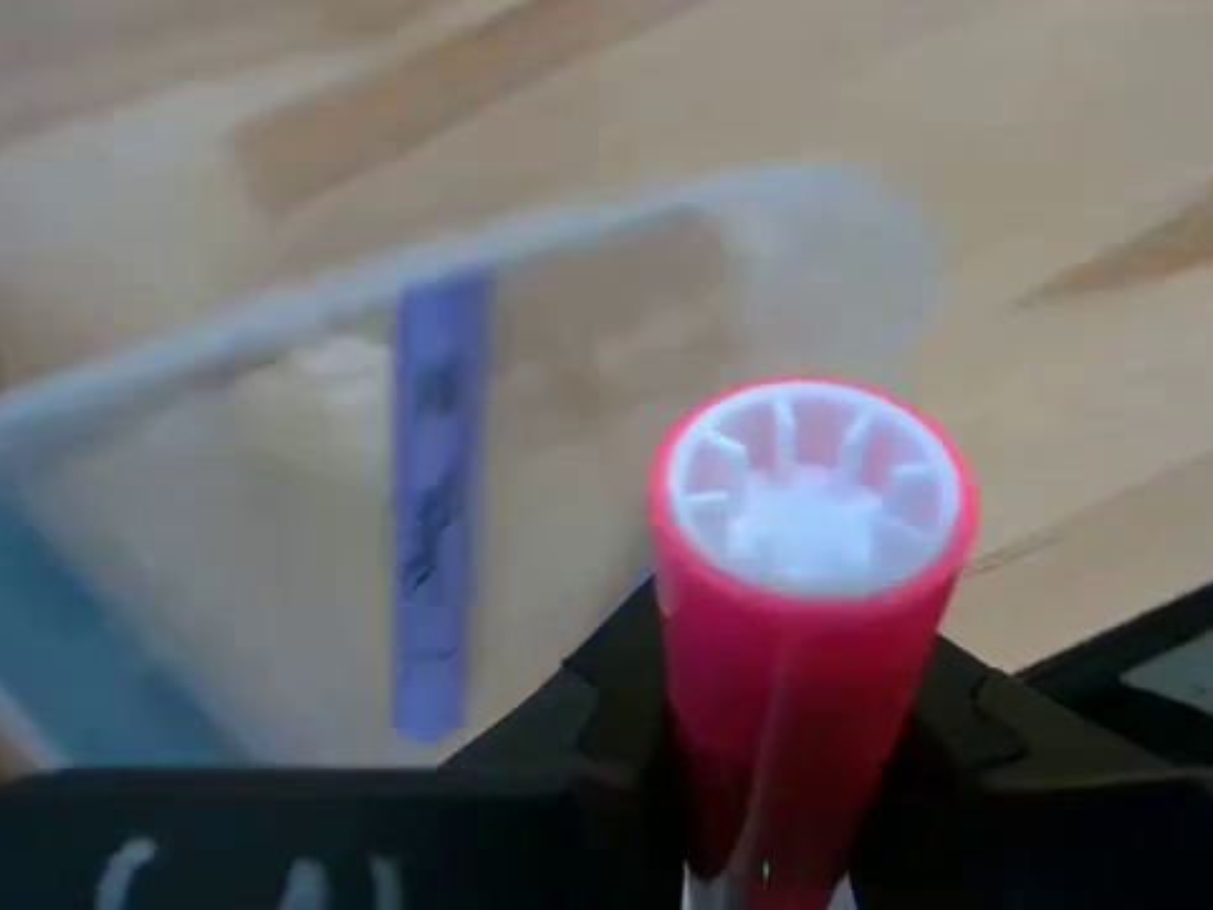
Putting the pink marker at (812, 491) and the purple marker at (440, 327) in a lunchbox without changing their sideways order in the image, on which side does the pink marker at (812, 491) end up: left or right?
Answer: Right
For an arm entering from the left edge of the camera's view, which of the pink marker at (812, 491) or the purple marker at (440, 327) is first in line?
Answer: The purple marker
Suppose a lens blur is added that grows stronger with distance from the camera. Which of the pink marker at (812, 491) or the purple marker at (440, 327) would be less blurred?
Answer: The pink marker
